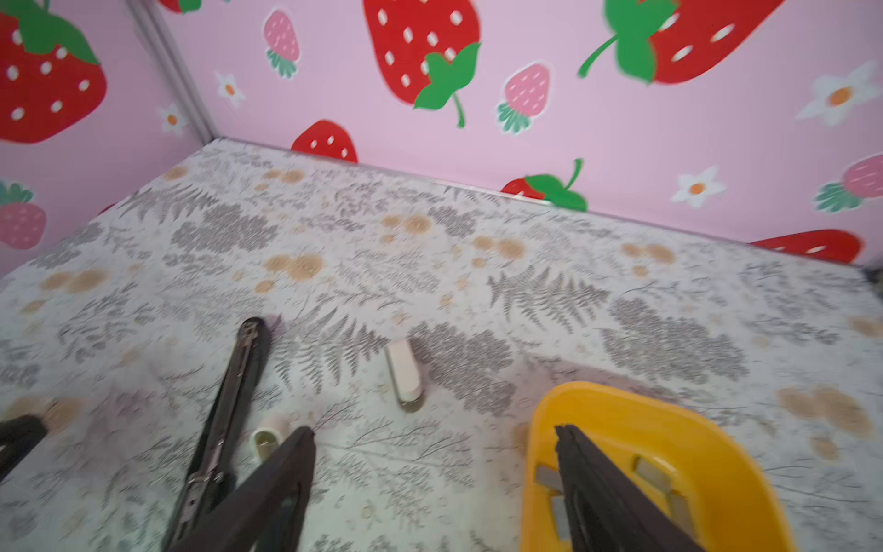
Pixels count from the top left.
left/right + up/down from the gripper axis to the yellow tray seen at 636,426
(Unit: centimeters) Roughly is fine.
right by 18 centimeters, down by 15 centimeters
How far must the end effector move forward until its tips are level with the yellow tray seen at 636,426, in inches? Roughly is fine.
about 5 inches
